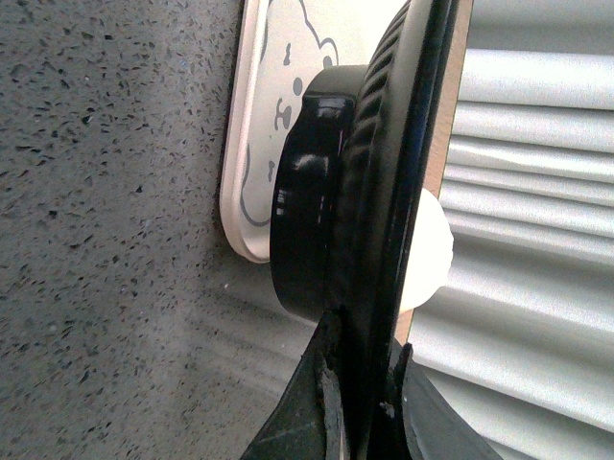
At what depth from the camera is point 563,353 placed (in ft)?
1.452

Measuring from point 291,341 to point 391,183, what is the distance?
233 mm

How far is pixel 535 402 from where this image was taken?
436mm

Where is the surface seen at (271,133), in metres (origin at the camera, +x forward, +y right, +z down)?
(0.184, -0.017, -0.049)

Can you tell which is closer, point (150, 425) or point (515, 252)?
point (150, 425)

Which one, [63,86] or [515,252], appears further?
[515,252]

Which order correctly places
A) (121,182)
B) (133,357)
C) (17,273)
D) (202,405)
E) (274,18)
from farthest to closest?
(202,405), (274,18), (133,357), (121,182), (17,273)

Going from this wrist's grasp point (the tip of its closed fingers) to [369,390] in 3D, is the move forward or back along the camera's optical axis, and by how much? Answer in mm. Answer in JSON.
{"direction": "back", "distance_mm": 26}

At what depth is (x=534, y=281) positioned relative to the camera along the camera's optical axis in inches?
17.20

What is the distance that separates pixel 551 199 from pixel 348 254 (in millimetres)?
403

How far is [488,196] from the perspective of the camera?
1.410 ft

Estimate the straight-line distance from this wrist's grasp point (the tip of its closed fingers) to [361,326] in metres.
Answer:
0.026

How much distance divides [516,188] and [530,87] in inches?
4.09

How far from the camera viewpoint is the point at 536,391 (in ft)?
1.426

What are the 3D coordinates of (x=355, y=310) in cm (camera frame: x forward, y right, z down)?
(7.9, 1.0, 1.6)

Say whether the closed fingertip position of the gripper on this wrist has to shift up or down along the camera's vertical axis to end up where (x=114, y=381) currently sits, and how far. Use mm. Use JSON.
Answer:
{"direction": "down", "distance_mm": 29}

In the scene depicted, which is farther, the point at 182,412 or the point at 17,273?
the point at 182,412

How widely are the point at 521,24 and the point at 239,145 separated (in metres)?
0.416

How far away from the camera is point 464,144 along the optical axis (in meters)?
0.433

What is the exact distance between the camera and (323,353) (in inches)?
3.08

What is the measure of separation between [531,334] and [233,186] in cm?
44.9

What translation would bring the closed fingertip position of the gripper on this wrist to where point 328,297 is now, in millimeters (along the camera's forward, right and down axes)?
(3, -2, -5)

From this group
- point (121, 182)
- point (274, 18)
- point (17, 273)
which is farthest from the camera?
point (274, 18)

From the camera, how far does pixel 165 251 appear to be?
0.143 m

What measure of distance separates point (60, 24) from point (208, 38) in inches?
2.18

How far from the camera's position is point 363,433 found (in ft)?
0.237

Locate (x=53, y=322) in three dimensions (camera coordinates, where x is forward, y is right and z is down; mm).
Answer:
(107, -72, 25)
